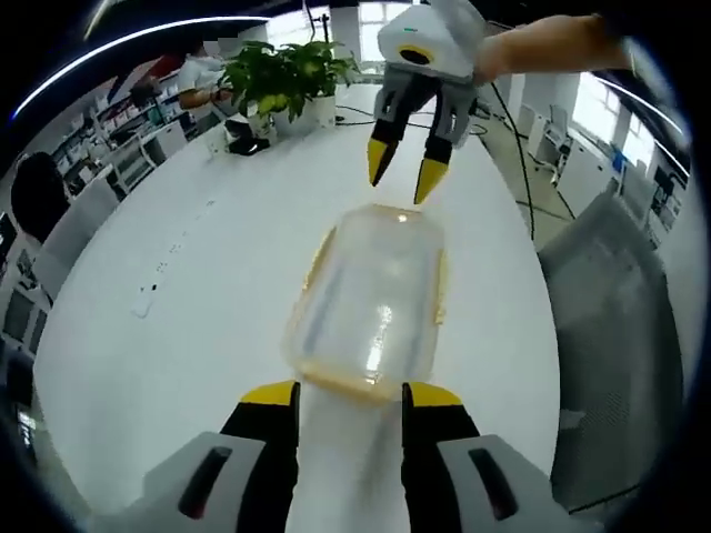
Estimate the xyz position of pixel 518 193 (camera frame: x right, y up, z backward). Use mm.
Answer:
(1604, 781, -1727)

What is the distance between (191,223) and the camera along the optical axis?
36.4cm

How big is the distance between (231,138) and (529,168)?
10.697 ft

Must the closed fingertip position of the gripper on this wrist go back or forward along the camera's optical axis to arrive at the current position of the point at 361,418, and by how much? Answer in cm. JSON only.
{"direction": "forward", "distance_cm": 5.9}

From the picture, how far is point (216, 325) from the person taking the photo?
0.792 feet

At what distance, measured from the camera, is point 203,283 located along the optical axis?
279 mm

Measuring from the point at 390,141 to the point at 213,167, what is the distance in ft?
1.78

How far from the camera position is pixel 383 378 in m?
0.20

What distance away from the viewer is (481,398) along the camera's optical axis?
0.18 meters

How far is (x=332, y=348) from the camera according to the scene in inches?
8.89

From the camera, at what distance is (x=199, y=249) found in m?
0.32

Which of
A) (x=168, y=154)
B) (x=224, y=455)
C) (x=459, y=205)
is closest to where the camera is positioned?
(x=224, y=455)

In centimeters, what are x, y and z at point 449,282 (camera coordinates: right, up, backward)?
(11.9, -0.9, -26.7)

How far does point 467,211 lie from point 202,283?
422mm

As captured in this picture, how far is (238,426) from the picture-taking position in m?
0.07

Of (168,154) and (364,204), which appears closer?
(364,204)

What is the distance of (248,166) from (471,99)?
501 mm

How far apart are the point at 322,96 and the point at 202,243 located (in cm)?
50.2

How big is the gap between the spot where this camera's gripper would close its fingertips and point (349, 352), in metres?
0.10

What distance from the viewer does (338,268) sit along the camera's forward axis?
11.24 inches

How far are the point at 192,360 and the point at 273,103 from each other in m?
0.55

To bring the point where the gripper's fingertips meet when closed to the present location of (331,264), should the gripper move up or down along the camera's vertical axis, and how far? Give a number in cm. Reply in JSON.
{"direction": "up", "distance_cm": 6.3}

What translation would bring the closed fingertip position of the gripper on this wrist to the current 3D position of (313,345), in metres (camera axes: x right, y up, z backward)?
(-0.035, -0.021, -0.103)

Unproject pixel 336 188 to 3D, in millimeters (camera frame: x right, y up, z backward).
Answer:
(-26, 152, -391)

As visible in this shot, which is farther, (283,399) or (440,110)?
(440,110)

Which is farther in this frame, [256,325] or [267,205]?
[267,205]

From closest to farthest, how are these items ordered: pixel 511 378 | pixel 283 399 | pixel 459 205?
pixel 283 399, pixel 511 378, pixel 459 205
